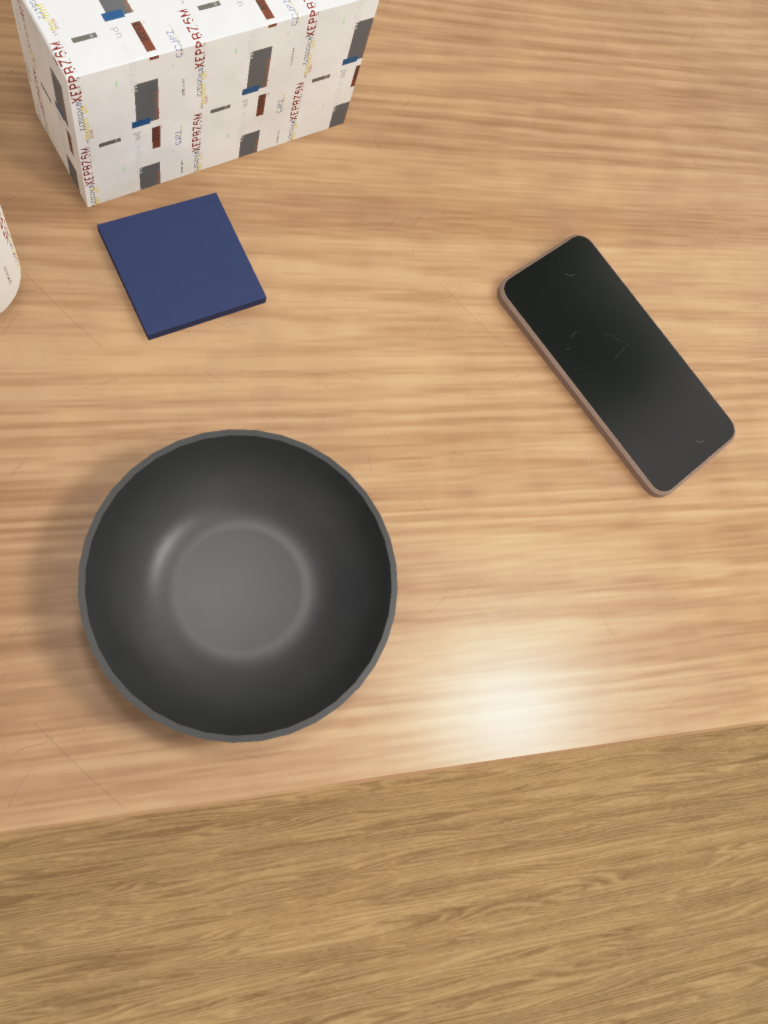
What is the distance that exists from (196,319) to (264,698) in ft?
0.652

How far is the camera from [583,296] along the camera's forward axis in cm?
48.9

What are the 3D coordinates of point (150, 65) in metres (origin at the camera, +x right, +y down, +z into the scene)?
(-0.104, -0.200, 0.363)

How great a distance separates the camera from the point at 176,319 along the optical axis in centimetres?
42.4

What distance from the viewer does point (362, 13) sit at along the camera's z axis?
40.5 centimetres

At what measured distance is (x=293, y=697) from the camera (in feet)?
1.251

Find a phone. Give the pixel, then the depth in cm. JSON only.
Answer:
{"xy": [617, 364], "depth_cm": 48.3}

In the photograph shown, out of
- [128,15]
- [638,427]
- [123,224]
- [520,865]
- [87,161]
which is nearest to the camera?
[128,15]

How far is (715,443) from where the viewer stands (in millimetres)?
487

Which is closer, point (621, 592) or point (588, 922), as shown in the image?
point (621, 592)

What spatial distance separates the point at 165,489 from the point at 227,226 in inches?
6.16

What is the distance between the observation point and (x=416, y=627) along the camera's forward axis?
16.65 inches

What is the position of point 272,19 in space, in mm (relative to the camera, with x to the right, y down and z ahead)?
(-52, -230, 379)

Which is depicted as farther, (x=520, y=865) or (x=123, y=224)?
(x=520, y=865)

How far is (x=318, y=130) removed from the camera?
1.570ft

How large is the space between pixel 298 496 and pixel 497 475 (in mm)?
117

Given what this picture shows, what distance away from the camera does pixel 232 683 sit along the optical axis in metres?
0.386
